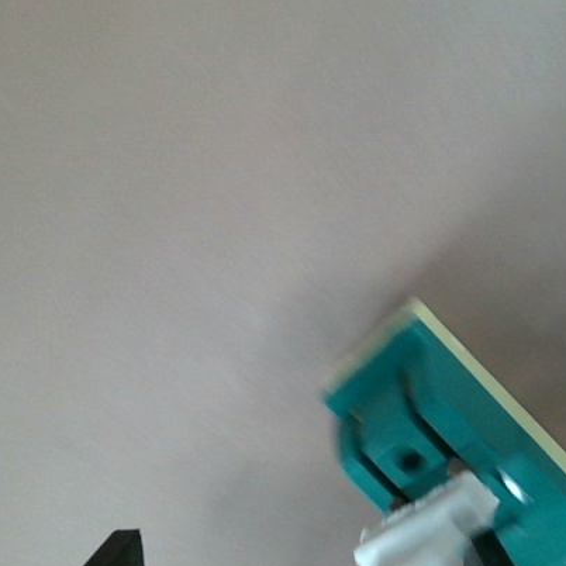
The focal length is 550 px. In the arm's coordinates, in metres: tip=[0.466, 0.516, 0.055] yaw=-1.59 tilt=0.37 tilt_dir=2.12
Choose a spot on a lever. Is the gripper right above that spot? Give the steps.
Lever: pixel (418, 555)
Going straight down, the gripper lands at: (357, 445)
Gap right in the picture: about 0.035 m
Gap up in the picture: about 0.004 m
Picture right, in the arm's axes = (cos(yaw), sin(yaw)) = (cos(-1.59), sin(-1.59)) = (-0.019, -1.000)
Picture up, in the arm's axes = (-sin(yaw), cos(yaw)) = (1.000, -0.019)
Move = gap right * picture right + gap up * picture up = 0.035 * (-0.019, -1.000) + 0.004 * (1.000, -0.019) = (0.003, -0.035) m
Goal = tip + move = (0.466, 0.516) + (0.003, -0.035) = (0.469, 0.481) m
Length of the move = sqrt(0.003^2 + (-0.035)^2) = 0.035 m
Lined up (within 0.02 m)? 0.035 >= 0.02, so no
